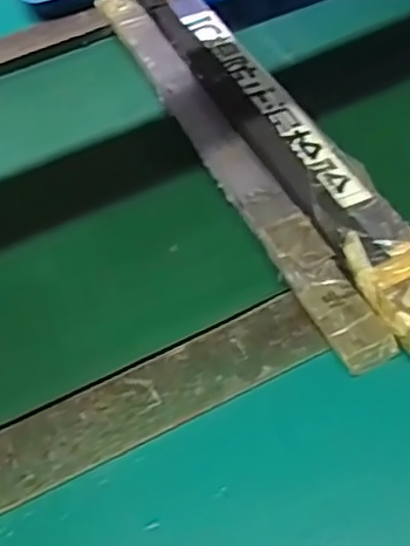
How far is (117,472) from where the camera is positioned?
1.296 ft

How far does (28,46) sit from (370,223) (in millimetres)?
444

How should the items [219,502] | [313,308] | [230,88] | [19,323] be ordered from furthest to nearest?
1. [230,88]
2. [19,323]
3. [313,308]
4. [219,502]

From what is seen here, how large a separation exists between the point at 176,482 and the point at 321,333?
12.5cm

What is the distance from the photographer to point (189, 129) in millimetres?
563

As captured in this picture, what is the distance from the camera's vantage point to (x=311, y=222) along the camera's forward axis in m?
0.46

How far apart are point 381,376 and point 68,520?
0.20m

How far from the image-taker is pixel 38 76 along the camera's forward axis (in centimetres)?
67.1

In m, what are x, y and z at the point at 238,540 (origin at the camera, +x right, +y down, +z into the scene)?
(0.018, 0.142, 0.363)

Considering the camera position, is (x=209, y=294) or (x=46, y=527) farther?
(x=209, y=294)

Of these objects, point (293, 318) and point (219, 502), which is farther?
point (293, 318)

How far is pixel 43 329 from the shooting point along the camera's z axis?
0.47m

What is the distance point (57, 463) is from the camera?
0.41m

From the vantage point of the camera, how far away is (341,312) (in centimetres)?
42.1

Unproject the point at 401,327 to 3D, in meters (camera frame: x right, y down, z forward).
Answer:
(0.117, 0.032, 0.395)

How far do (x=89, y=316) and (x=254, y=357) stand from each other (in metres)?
0.13

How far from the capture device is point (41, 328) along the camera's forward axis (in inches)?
18.62

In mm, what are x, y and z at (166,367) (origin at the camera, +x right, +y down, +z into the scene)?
(-24, 60, 430)

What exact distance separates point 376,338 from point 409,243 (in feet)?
0.22

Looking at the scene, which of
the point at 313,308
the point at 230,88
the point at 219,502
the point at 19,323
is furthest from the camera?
the point at 230,88

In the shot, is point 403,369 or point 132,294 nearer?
point 403,369

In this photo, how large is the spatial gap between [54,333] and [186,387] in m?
0.11

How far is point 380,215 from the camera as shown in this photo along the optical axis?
447mm
